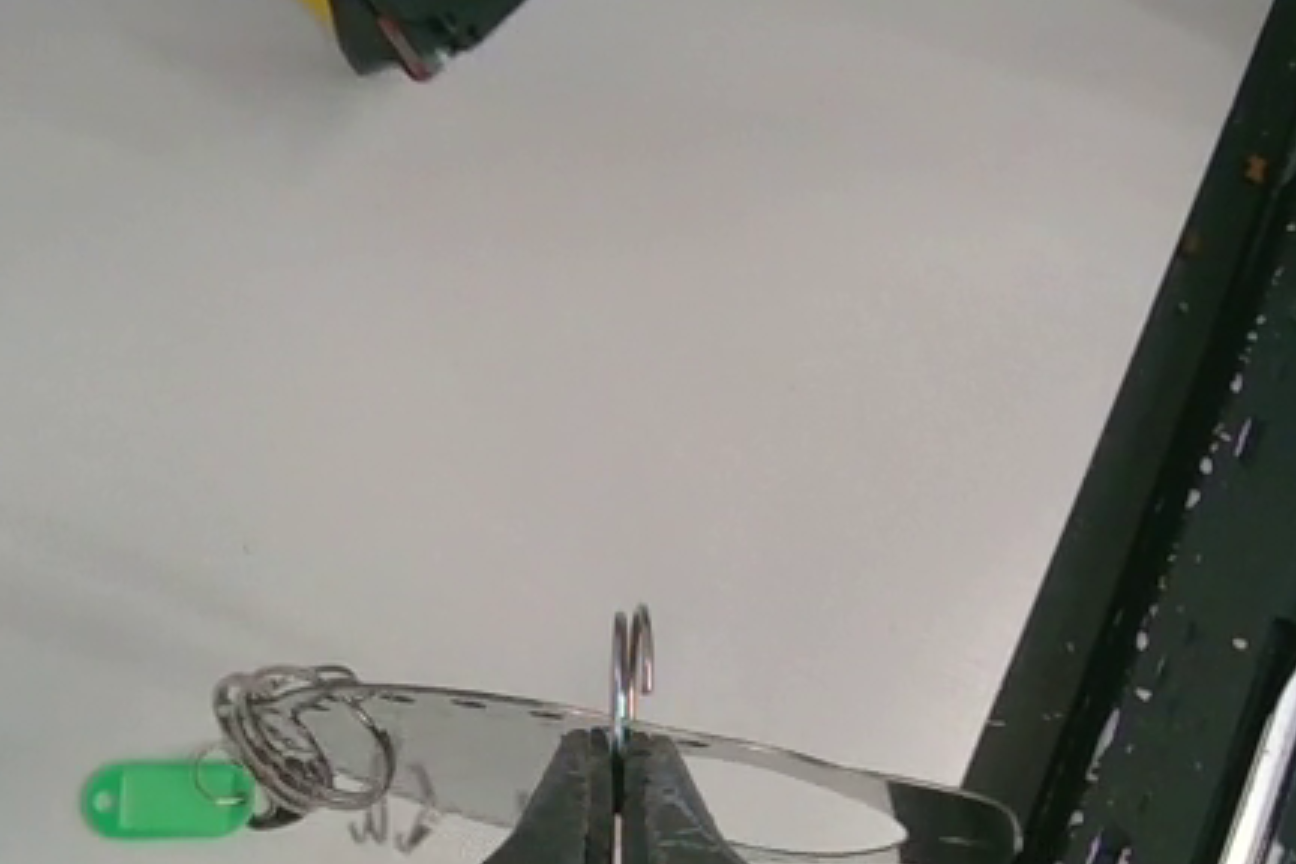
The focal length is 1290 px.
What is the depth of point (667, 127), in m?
0.446
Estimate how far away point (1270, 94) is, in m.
0.480
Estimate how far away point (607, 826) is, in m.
0.113
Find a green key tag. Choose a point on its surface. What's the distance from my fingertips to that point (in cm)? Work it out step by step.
Where the fingertips would meet: at (620, 756), depth ≈ 14.9 cm
Green key tag: at (163, 799), depth ≈ 37.2 cm
Forward = object depth - fingertip depth = 37.2 - 14.9 = 22.3 cm
Right of the fingertips ≈ -13.4 cm
Down from the fingertips ≈ 3.9 cm
Total distance = √(forward² + right² + down²) = √(22.3² + (-13.4)² + 3.9²) = 26.3 cm
